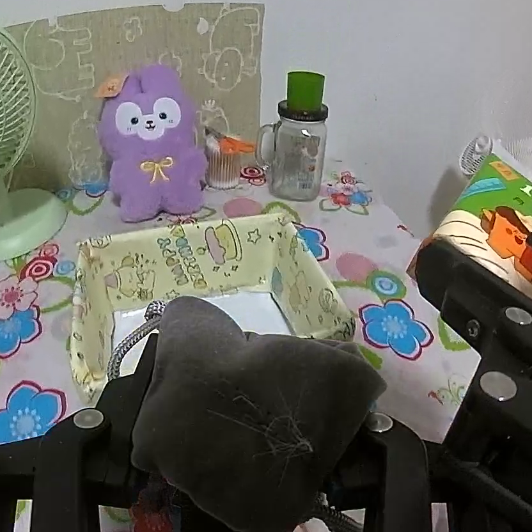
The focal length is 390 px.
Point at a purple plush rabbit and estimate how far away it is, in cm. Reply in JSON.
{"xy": [153, 146], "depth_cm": 50.8}
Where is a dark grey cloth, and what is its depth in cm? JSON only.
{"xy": [250, 405], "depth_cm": 7.5}
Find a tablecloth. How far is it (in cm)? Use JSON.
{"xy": [20, 309], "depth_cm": 40.0}
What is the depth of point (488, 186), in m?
0.123
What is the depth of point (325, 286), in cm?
29.6
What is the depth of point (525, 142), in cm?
66.1
